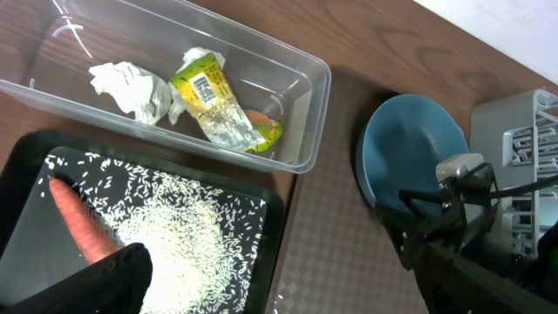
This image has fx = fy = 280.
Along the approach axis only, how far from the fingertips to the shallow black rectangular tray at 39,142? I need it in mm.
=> 199 millimeters.
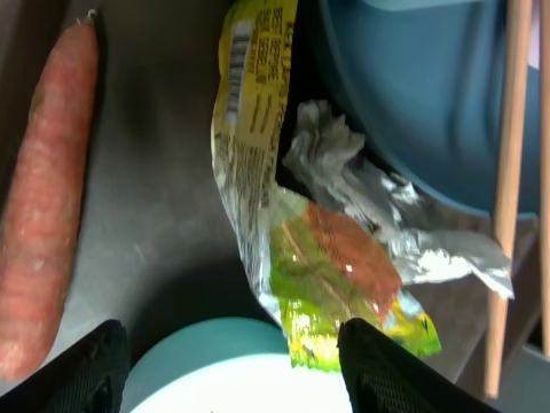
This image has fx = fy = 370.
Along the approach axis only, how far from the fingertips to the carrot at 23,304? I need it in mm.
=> 27 millimeters.
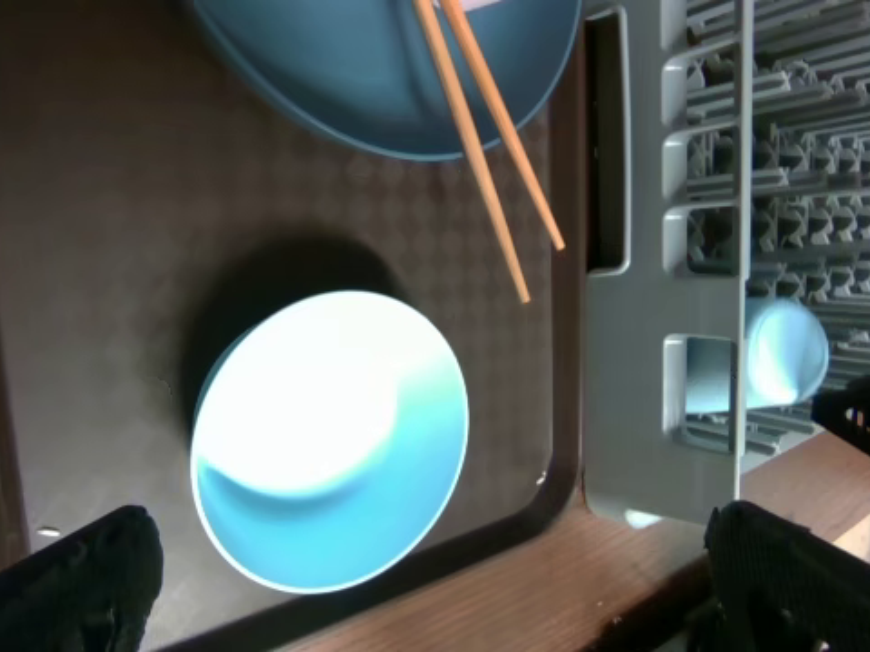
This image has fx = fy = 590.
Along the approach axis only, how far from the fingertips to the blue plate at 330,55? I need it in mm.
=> 217 millimeters.
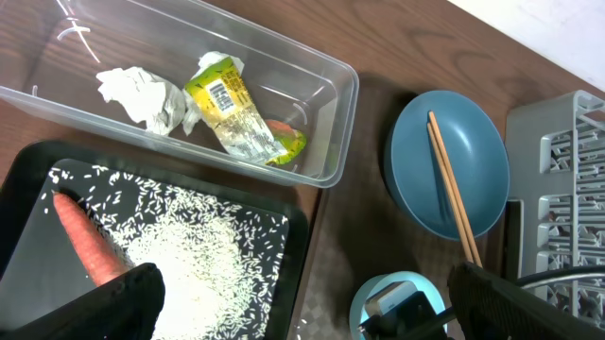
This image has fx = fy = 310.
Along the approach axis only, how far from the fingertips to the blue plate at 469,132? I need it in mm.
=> 367 millimeters.
